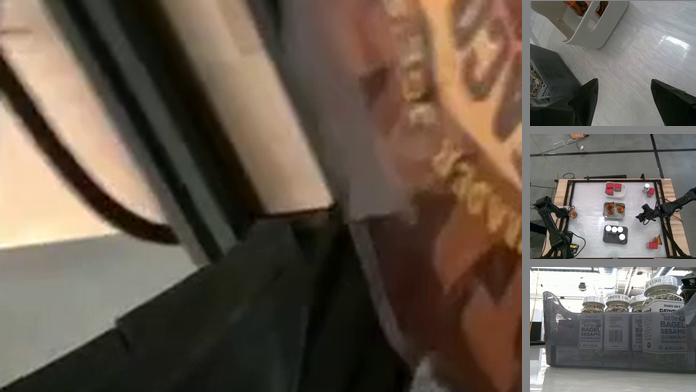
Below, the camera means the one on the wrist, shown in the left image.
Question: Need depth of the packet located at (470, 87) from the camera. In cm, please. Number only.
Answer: 12.5

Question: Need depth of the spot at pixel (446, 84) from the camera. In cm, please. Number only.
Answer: 12.2

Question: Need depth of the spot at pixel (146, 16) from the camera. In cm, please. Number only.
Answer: 26.0

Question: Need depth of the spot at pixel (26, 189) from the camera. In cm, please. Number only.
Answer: 33.5

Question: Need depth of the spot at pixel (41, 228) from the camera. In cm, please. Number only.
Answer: 34.7

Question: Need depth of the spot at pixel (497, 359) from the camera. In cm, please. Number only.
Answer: 12.1

